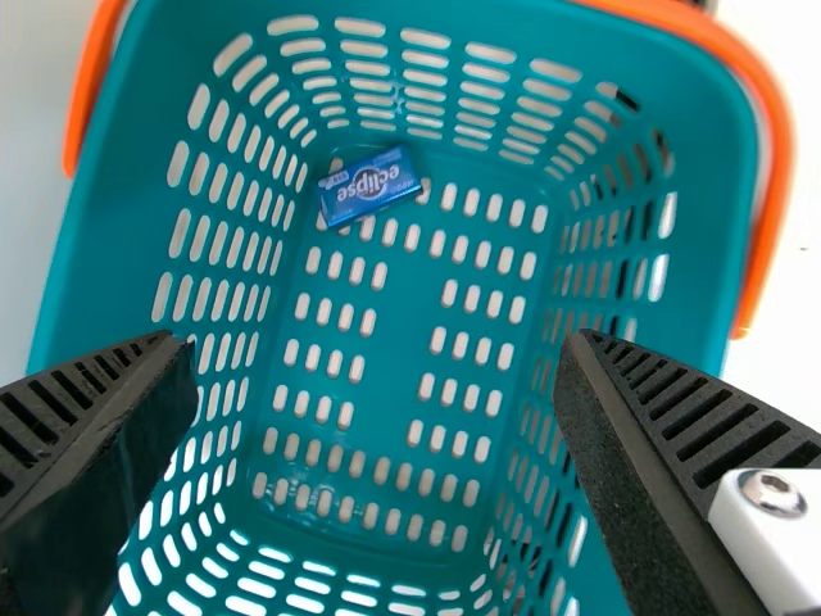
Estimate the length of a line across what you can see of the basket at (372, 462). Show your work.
Real span ≈ 26.6 cm
Opposite edges: (42, 308), (739, 308)
Apparent span = 739 - 42 = 697 px
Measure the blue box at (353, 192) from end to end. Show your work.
Real span ≈ 7.4 cm
Opposite edges: (321, 206), (412, 167)
Apparent span = √((412 - 321)² + (206 - 167)²) = 99 px
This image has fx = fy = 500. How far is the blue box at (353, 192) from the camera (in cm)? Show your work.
Distance from the camera = focal length · real span / apparent span = 500 · 7.4 / 99 = 37.4 cm
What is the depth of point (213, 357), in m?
0.319
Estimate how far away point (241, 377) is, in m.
0.360
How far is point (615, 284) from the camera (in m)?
0.269
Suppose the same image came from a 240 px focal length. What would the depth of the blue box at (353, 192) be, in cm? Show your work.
Distance from the camera = focal length · real span / apparent span = 240 · 7.4 / 99 = 17.9 cm
